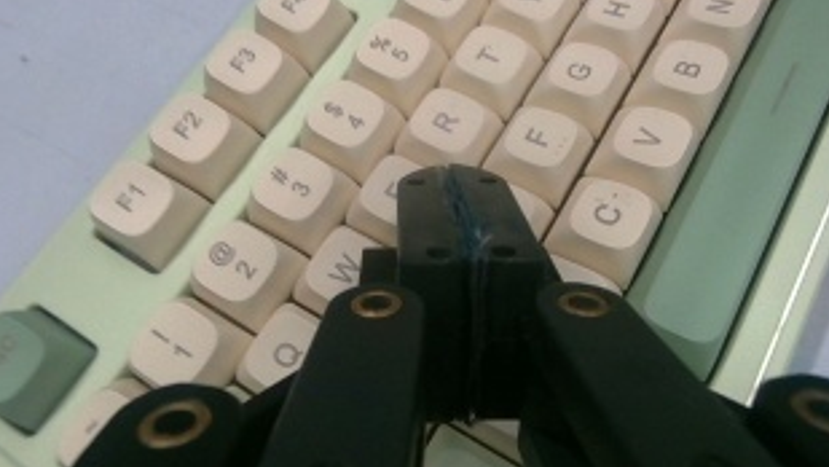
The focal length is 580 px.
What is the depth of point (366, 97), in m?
0.122
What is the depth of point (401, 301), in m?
0.073
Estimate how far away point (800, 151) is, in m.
0.113
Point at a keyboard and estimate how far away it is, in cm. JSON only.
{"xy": [658, 73], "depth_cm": 11.9}
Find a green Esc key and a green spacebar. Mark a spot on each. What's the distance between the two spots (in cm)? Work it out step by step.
Green Esc key: at (22, 358), depth ≈ 10.6 cm
Green spacebar: at (698, 269), depth ≈ 10.3 cm
Difference across the image ≈ 12.4 cm
Depth difference = 10.6 - 10.3 = 0.3 cm
Straight-line distance = √(difference across the image² + depth difference²) = √(12.4² + 0.3²) = 12.4 cm
